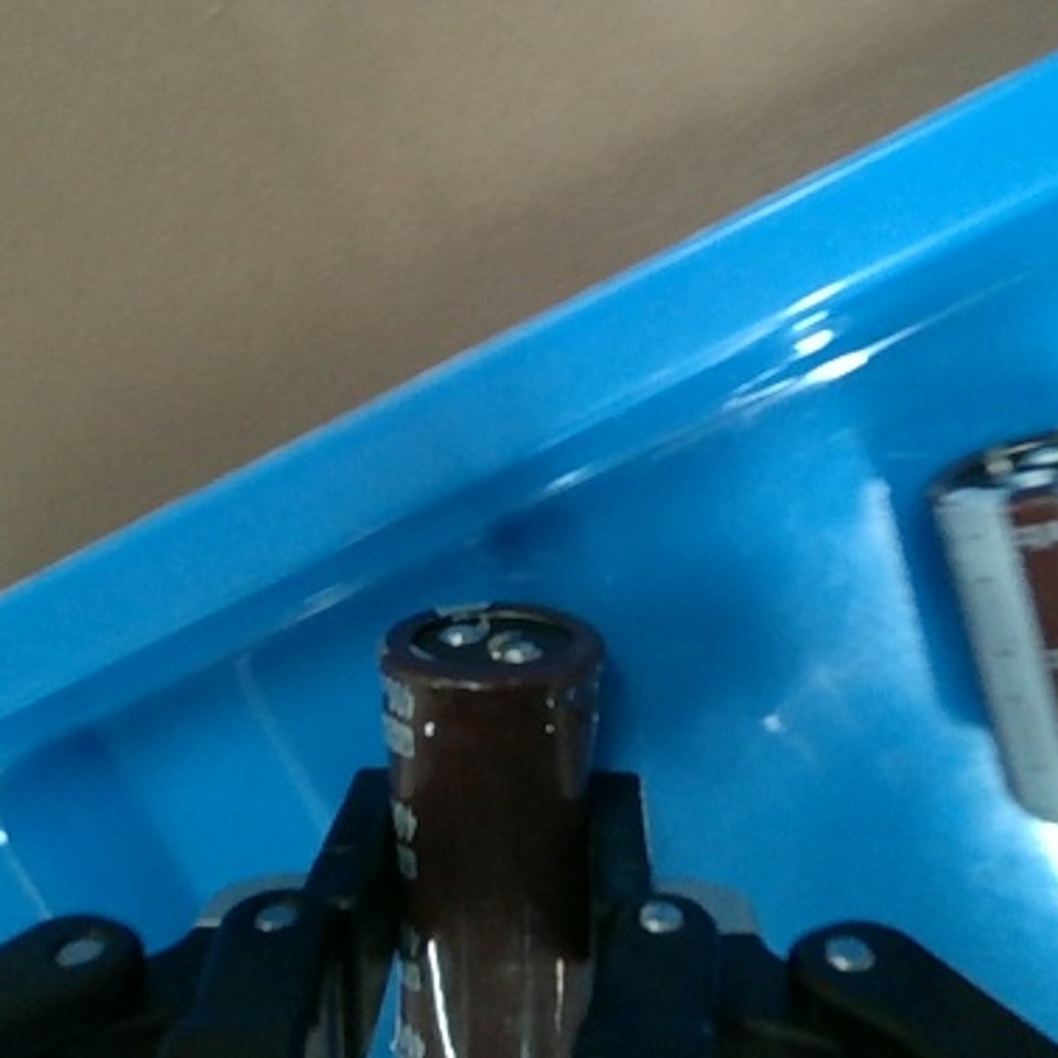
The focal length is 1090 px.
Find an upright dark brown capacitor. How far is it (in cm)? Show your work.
Pixel: (496, 689)
Edges: (398, 857), (586, 857)
Apparent size = 586 − 398 = 188 px
Actual size ≈ 2.4 cm
Depth = focal length × actual size / apparent size = 1090 × 2.4 / 188 = 13.9 cm
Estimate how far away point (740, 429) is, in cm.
15.6
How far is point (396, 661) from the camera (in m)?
0.137
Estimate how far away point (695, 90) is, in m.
0.151
